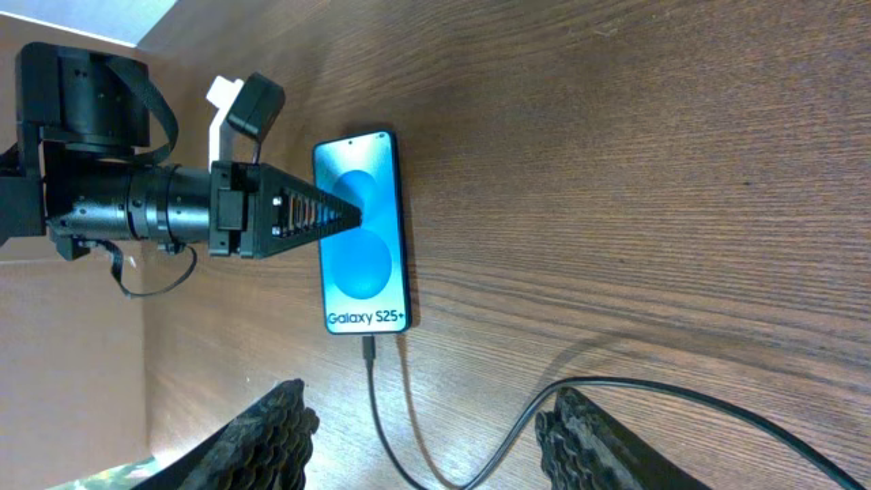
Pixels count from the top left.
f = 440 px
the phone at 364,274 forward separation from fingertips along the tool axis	24.0 centimetres.
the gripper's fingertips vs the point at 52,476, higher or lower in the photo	Higher.
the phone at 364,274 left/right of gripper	Left.
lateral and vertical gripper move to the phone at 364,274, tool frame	Left: 5.6 centimetres, then down: 9.8 centimetres.
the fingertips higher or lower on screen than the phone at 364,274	Lower.
